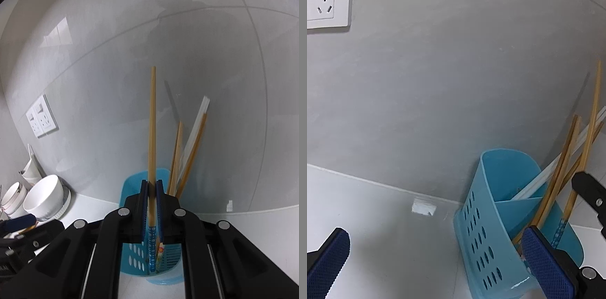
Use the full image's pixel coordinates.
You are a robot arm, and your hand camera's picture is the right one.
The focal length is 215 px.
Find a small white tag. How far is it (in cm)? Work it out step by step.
Position in the image: (424, 207)
Endpoints: (412, 204), (435, 211)
Size in the image = sqrt((435 - 412)^2 + (211 - 204)^2) = 24 px
True size: about 3.9 cm
Depth = focal length * true size / size in the image = 215 * 3.9 / 24 = 34.9 cm
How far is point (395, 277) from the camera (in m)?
0.27
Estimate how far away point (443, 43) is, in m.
0.17
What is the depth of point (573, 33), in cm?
13.2
